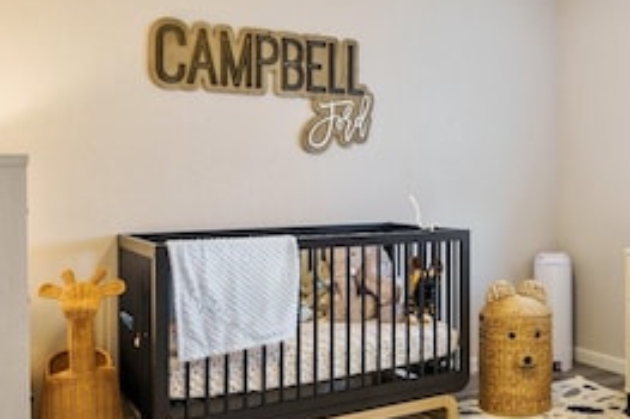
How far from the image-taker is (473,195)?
4.12 m

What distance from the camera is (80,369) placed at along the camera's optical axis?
10.0ft

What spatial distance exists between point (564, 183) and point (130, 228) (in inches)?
97.5

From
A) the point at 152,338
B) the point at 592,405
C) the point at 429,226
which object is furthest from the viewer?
the point at 429,226

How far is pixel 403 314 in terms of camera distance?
3277 millimetres

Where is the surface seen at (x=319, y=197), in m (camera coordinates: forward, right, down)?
(3.76, 0.05, -0.06)

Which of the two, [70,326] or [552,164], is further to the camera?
[552,164]

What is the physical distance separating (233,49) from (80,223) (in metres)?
1.02

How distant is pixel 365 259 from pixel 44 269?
1289 mm

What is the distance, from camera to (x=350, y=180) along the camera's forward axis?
3.82 m

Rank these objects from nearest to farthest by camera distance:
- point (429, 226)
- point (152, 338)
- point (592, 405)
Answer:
point (152, 338) < point (592, 405) < point (429, 226)

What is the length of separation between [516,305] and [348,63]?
58.7 inches

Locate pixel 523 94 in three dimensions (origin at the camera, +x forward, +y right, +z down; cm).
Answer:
(422, 126, -70)

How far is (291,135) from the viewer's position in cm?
368

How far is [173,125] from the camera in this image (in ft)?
11.4

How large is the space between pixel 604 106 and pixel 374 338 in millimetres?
1982

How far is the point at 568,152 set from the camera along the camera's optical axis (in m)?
4.25

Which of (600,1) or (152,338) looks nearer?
(152,338)

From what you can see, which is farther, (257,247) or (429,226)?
(429,226)

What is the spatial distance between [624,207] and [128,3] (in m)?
2.71

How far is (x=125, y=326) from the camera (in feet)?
10.7

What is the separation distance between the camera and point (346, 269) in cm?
314

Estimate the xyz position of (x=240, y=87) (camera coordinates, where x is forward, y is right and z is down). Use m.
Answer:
(3.57, -0.32, -0.58)
